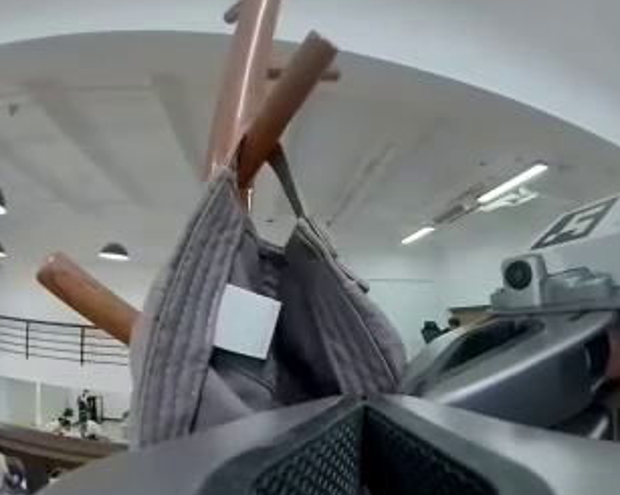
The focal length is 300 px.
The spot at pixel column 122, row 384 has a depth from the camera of 6.01 metres.
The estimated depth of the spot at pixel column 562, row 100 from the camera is 1.07 metres.
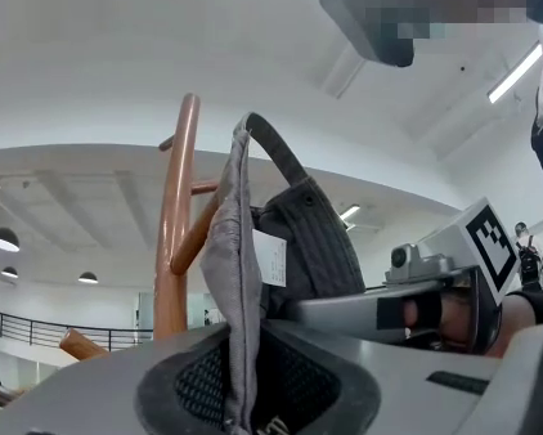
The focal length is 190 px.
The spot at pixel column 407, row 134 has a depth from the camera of 2.56 metres.
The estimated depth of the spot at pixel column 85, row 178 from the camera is 2.53 metres.
